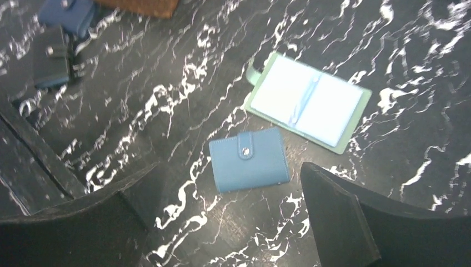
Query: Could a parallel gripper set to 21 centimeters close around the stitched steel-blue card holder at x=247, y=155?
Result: Yes.
